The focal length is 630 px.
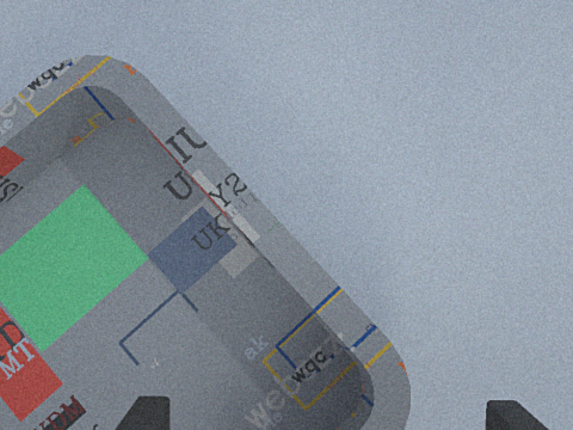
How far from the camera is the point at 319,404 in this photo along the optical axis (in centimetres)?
15.5

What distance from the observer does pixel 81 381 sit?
6.17 inches

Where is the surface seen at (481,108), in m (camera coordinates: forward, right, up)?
(0.172, 0.053, 0.029)

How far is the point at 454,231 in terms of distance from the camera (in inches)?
6.52

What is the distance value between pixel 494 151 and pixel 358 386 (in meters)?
0.072

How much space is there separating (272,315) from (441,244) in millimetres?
48

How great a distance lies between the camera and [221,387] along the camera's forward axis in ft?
0.512

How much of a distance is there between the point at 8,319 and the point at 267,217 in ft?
0.242

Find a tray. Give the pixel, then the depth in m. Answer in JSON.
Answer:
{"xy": [121, 280], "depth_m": 0.161}

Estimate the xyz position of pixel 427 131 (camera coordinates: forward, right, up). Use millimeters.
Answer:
(171, 38, 22)

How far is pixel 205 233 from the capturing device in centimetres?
16.3

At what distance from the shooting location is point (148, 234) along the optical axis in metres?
0.163

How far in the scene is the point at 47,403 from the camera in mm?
156

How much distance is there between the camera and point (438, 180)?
0.168 m

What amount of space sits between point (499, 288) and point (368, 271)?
3.4 centimetres
